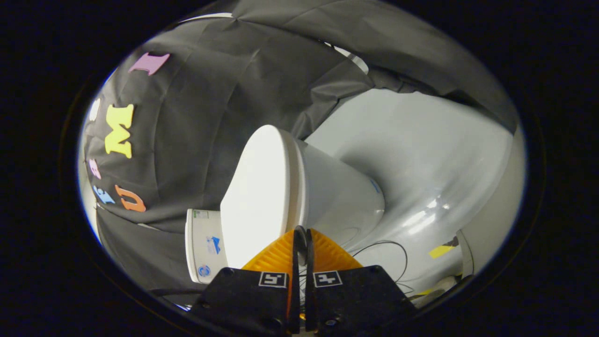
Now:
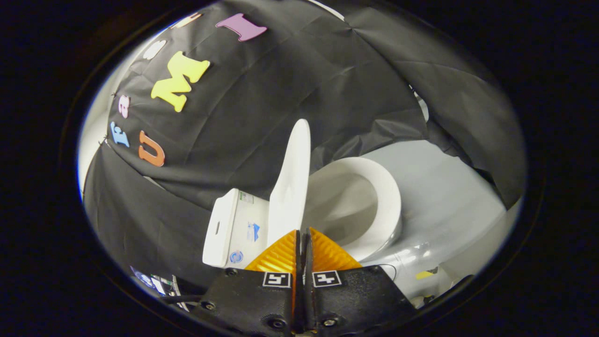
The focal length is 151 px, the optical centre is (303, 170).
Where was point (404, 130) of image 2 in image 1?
[345, 87]
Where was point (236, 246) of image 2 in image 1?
[200, 262]
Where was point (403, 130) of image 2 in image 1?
[344, 87]
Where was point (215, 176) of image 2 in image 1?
[190, 203]
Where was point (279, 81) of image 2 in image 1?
[197, 94]
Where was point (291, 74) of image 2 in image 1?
[204, 83]
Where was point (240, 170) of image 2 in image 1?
[207, 189]
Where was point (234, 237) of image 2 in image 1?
[196, 253]
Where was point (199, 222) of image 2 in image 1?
hidden
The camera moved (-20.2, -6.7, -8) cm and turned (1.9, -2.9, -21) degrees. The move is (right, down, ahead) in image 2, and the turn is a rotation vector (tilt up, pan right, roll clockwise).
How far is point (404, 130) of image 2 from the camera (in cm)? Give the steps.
In image 1: (345, 87)
Lens distortion: too large to triangulate
Depth by eye ≈ 73.6 cm
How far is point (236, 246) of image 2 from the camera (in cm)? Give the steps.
In image 1: (200, 262)
Lens distortion: too large to triangulate
Depth by eye ≈ 39.5 cm
